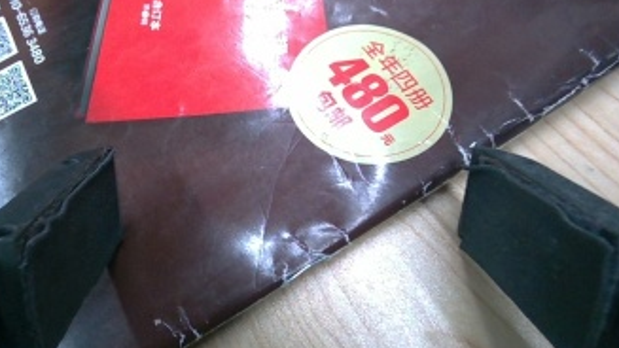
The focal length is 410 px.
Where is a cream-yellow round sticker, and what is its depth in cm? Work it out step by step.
Pixel: (371, 103)
Endpoints: (290, 94), (451, 94)
Size in pixels = 451 - 290 = 161 px
Physical size ≈ 3.7 cm
Depth = focal length × physical size / size in pixels = 410 × 3.7 / 161 = 9.4 cm
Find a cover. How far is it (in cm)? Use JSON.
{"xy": [485, 8], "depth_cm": 10.5}
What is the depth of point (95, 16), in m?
0.12
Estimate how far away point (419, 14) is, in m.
0.11
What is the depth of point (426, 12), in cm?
10.6
